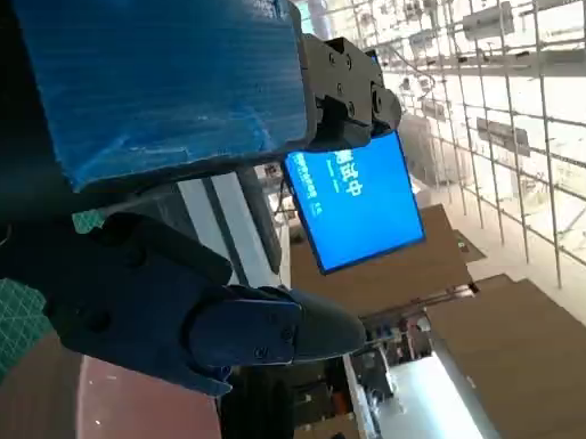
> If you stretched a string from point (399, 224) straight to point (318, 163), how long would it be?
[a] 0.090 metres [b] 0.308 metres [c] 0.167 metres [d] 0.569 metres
[b] 0.308 metres
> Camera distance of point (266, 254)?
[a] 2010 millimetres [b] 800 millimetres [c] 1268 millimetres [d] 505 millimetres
[c] 1268 millimetres
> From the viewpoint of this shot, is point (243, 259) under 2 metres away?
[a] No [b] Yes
[b] Yes
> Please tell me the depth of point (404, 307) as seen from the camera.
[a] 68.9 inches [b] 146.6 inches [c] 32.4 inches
[b] 146.6 inches
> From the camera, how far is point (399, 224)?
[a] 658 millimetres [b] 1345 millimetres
[b] 1345 millimetres
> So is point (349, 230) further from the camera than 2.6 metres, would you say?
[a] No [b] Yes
[a] No
